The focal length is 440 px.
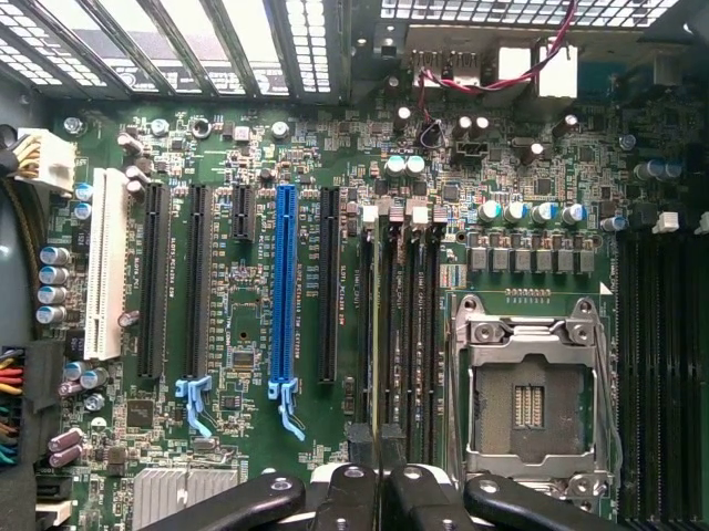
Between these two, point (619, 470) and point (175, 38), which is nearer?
point (175, 38)

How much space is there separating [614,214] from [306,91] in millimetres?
160

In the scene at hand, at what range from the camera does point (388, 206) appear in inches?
8.29

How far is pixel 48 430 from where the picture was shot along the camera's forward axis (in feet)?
0.633

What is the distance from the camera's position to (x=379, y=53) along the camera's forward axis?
0.193m

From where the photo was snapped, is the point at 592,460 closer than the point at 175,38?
No

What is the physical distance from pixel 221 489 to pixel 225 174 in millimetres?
148

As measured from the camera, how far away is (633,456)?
20.4 cm

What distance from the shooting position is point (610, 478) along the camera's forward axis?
20.2cm

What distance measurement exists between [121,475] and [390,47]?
0.231 meters

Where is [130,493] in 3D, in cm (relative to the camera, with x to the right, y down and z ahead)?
(-10.5, 10.5, 20.2)

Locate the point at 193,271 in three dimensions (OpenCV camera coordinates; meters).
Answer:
(-0.075, 0.000, 0.204)

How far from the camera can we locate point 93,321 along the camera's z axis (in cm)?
19.3

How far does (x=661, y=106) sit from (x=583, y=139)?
0.146ft

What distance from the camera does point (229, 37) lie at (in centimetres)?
15.8

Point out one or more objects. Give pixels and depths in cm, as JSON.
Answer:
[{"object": "motherboard", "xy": [256, 144], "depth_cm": 21.2}]

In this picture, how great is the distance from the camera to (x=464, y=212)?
0.696 ft
